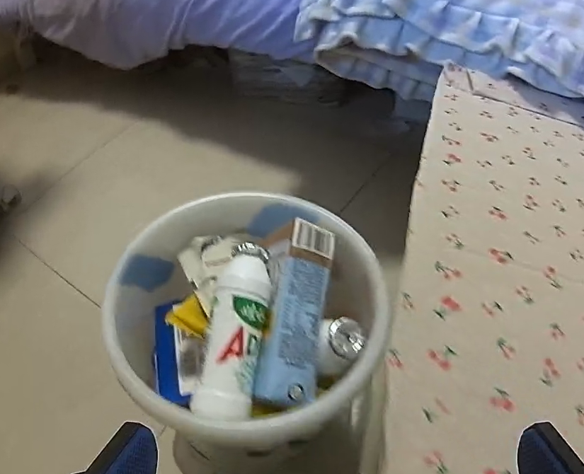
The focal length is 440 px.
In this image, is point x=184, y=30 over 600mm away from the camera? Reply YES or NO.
YES.
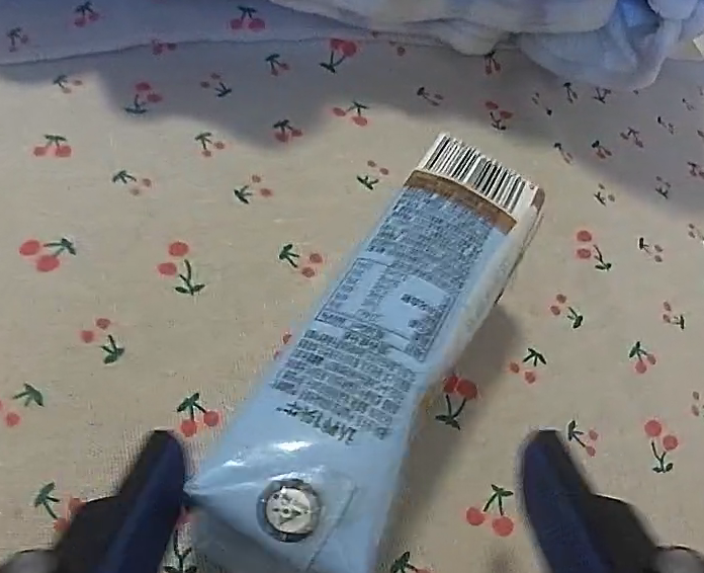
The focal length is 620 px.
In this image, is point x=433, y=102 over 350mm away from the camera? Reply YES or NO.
NO.
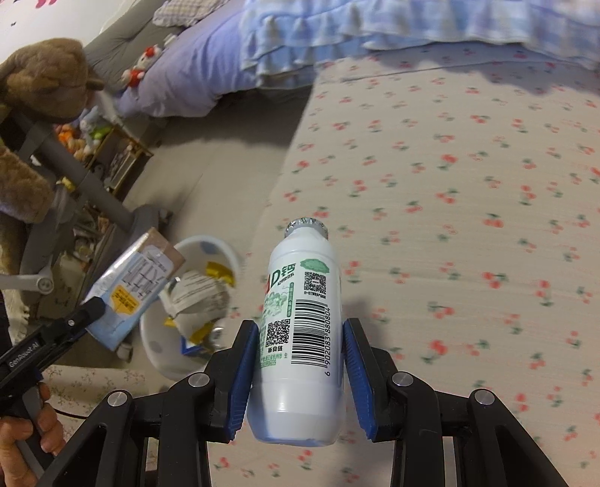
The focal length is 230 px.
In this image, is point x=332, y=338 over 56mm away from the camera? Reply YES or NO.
YES.
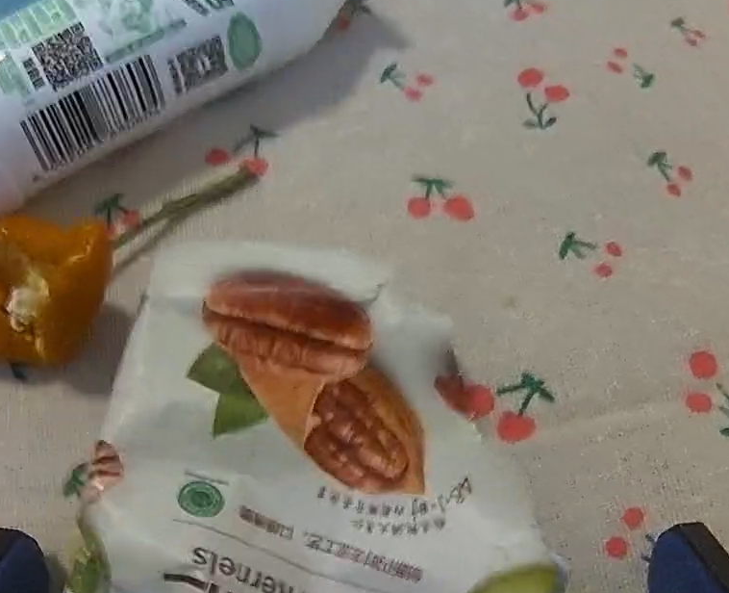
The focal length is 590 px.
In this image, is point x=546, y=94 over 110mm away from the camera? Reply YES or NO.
YES.
